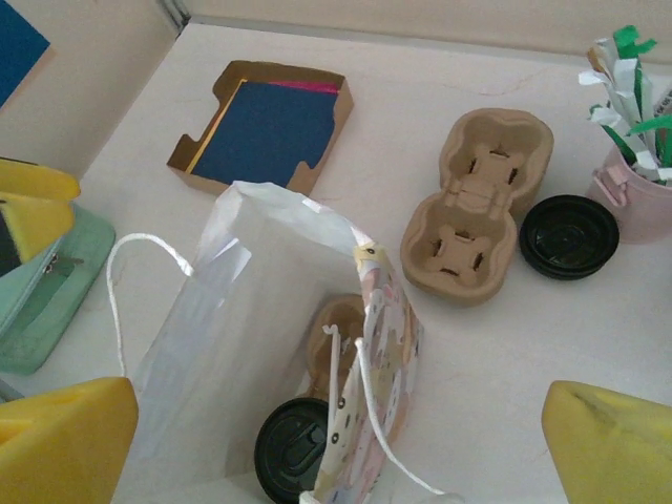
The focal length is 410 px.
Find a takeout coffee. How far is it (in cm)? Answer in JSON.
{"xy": [294, 462], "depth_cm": 34.3}
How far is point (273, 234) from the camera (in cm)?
33.0
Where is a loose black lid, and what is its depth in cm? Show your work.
Position in the image: (567, 236)
Endpoints: (569, 195), (569, 279)
Size in the image = 279 - 195 = 84 px
True size ≈ 9.2 cm
Depth = focal length * true size / size in the image = 410 * 9.2 / 84 = 44.9 cm
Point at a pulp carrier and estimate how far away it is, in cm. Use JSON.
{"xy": [352, 320], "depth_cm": 46.5}
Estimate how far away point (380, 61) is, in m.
0.644
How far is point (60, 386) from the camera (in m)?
0.566
